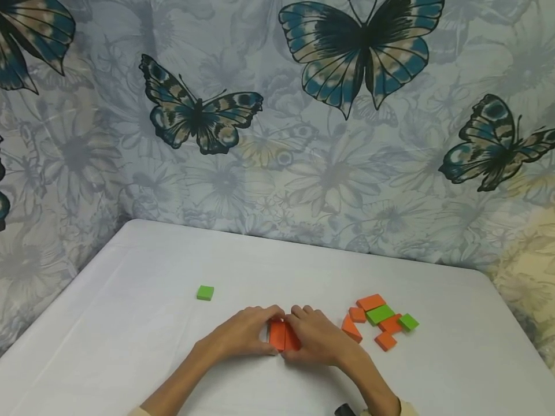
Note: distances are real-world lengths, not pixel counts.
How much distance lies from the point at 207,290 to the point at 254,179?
0.304 meters

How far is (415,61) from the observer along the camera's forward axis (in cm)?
46.2

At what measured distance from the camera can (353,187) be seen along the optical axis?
634 millimetres

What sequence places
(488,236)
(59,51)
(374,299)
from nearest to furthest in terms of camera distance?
(59,51) → (374,299) → (488,236)

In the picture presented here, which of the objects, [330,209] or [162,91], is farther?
[330,209]

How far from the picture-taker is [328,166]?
587 millimetres

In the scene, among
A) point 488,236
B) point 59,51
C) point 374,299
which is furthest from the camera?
point 488,236

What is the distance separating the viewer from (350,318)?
0.566 meters

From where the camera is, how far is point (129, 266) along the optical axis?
0.625 metres

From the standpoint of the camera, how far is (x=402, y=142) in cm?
54.3

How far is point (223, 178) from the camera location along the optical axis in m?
0.668

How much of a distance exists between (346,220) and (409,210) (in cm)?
14.6

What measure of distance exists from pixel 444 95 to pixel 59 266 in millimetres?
803

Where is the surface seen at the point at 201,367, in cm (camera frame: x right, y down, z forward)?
(-11.4, 26.4, 40.0)

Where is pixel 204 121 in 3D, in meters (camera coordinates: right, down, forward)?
(-0.153, -0.203, 0.564)

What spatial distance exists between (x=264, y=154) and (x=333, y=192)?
19.6 centimetres

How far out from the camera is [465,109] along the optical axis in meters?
0.483

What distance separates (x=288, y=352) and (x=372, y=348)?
176 millimetres

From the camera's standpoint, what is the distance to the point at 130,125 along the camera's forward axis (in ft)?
1.896

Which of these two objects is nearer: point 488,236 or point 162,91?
point 162,91

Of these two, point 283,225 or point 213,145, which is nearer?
point 213,145

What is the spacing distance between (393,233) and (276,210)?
30.7 cm

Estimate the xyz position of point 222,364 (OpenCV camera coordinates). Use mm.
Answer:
(-99, 310, 480)
